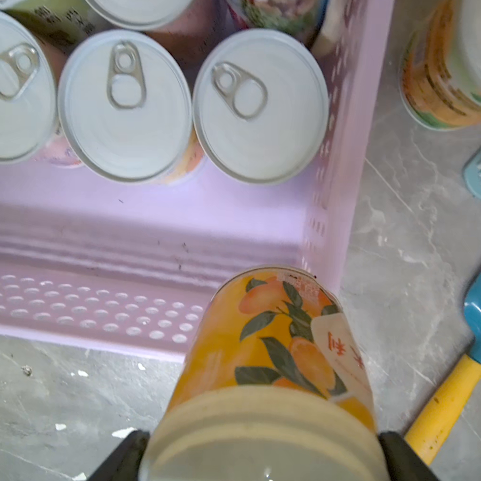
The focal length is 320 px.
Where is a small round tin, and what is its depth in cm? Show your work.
Pixel: (260, 83)
Endpoints: (193, 106), (328, 106)
Span in the image = 328 - 193 = 135 px
Physical span ≈ 7.6 cm
Distance from the camera = focal length * physical span / span in the image = 320 * 7.6 / 135 = 18.0 cm
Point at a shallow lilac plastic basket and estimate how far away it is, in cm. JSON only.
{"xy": [31, 250], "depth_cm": 26.9}
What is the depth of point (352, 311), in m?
0.27
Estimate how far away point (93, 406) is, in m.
0.30
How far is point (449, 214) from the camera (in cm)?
24.9
